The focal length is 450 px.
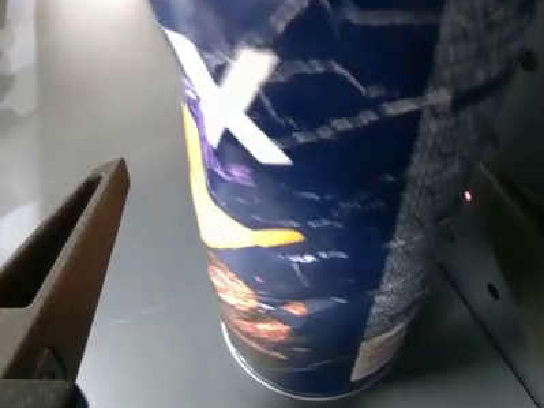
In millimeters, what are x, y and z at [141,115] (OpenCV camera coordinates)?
(-70, -48, 238)

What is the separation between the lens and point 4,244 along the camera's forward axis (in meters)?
0.195

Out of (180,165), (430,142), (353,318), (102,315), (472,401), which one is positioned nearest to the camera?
(430,142)

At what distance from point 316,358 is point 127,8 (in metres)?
0.285

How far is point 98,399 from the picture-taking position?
153mm

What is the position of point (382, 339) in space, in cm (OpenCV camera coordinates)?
(2.8, 3.4, 11.2)

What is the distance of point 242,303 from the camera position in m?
0.103

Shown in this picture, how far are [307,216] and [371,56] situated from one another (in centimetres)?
2.8

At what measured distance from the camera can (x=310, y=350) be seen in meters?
0.111

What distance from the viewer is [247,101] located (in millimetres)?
51

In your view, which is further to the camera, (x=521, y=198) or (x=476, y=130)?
(x=521, y=198)

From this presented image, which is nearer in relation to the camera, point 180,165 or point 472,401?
point 472,401

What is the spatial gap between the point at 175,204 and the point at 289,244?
0.135m

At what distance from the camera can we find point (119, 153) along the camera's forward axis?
0.729ft

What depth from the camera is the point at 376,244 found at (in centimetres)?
7.4

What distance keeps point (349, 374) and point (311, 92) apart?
0.337 ft

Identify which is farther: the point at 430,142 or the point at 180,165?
the point at 180,165

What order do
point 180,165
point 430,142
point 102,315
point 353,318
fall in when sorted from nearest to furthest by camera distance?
point 430,142 < point 353,318 < point 102,315 < point 180,165

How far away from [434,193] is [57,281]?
0.068 metres

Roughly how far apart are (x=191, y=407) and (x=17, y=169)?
0.151 m

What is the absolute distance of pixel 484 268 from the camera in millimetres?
147

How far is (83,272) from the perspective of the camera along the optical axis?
0.307 ft

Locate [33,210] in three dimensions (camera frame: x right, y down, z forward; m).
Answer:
(-0.110, 0.003, 0.205)
